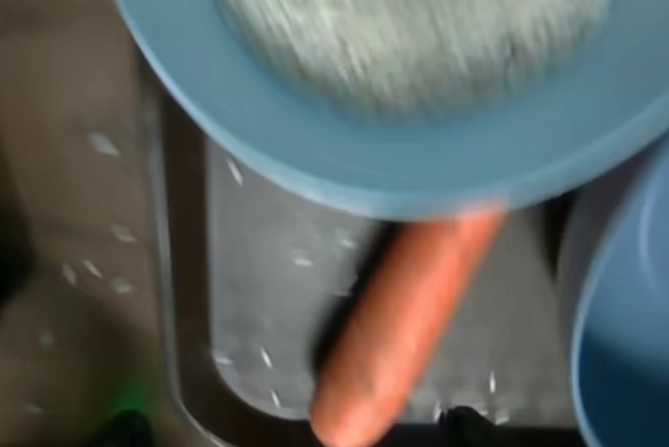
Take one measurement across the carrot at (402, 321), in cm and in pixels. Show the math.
Real size ≈ 2.7 cm
Endpoints: (362, 300), (438, 340)
Size in pixels = √((438 − 362)² + (340 − 300)²) = 86 px
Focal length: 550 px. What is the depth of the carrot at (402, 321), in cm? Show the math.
Depth = focal length × real size / size in pixels = 550 × 2.7 / 86 = 17.3 cm
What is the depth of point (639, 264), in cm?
18.2
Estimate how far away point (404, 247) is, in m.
0.165
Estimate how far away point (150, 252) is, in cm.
17.9
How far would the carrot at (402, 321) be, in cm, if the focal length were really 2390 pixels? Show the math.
Depth = focal length × real size / size in pixels = 2390 × 2.7 / 86 = 75.0 cm
